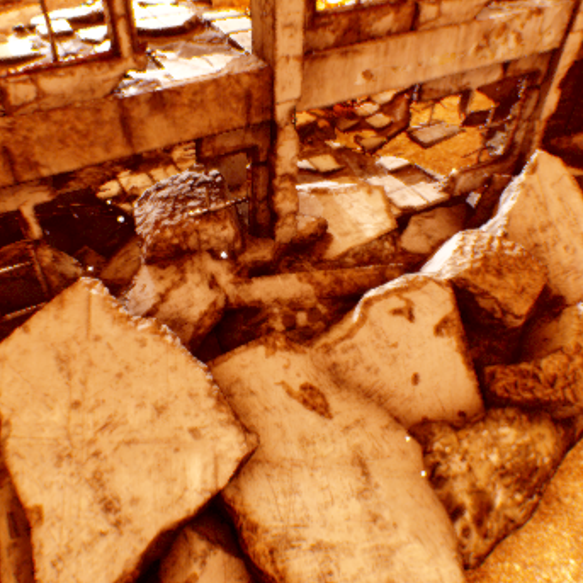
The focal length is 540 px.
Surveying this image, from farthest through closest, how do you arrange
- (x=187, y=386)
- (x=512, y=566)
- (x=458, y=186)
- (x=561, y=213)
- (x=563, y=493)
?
(x=458, y=186), (x=561, y=213), (x=563, y=493), (x=512, y=566), (x=187, y=386)

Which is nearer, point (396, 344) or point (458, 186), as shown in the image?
point (396, 344)

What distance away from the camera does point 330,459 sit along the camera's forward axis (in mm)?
6323

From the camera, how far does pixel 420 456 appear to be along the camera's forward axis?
6853 mm

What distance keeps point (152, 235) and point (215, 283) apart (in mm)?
1051

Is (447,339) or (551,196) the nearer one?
(447,339)

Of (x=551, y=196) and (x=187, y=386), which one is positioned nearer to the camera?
(x=187, y=386)

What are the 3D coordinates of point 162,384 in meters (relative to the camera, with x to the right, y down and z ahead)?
(-1.40, 0.98, 5.83)

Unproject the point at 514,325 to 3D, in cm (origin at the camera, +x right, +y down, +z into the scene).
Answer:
(294, 42, 746)

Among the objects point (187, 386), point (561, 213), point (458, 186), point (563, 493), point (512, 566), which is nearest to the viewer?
point (187, 386)

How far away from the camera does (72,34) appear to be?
6923 mm

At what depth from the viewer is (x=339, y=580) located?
218 inches

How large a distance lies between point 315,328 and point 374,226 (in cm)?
227

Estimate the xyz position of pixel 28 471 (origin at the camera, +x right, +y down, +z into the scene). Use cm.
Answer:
(-251, 169, 515)

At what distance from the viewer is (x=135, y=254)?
8.83 m

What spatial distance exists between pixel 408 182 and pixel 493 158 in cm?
150

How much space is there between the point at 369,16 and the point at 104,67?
326 cm

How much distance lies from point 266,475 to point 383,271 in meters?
3.63

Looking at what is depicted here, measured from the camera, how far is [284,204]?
7.49 meters

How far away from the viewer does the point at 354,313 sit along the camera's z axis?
734 centimetres

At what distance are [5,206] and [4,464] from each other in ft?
9.20

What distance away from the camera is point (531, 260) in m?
7.73

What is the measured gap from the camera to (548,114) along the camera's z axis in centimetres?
922
